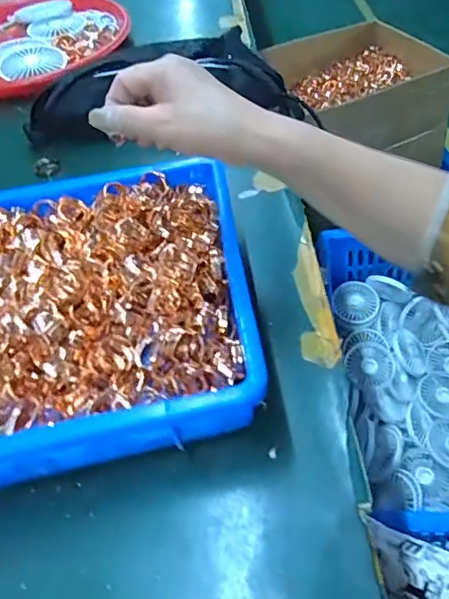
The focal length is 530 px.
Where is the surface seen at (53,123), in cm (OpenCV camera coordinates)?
(-19.2, -20.1, 60.8)

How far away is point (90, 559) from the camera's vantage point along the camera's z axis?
1.184 ft

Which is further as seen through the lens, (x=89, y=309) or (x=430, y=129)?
(x=430, y=129)

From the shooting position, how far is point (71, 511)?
379mm

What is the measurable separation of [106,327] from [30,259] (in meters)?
0.088

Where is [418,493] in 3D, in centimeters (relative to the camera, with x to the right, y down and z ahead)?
(29.2, 28.3, 82.1)

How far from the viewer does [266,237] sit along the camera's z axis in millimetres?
530

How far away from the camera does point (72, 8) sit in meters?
0.806

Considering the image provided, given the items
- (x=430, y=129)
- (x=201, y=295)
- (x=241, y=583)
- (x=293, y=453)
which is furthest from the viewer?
(x=430, y=129)

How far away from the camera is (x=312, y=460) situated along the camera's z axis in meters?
0.374

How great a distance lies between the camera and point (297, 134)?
0.340m

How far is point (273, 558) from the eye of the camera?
1.116 feet

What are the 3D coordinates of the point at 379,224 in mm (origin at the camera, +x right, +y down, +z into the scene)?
(110, -53, 362)

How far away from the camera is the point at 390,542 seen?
552mm

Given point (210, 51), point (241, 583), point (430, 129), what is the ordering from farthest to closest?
point (430, 129) → point (210, 51) → point (241, 583)

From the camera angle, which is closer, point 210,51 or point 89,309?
point 89,309

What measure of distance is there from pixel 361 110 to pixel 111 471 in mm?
791

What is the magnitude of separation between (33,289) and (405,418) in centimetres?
68.1

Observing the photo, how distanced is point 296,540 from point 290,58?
974mm

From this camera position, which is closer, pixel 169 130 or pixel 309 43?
pixel 169 130

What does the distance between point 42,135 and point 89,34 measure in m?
0.242

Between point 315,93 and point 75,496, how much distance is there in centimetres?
84.6

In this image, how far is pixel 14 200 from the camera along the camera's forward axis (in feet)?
1.586
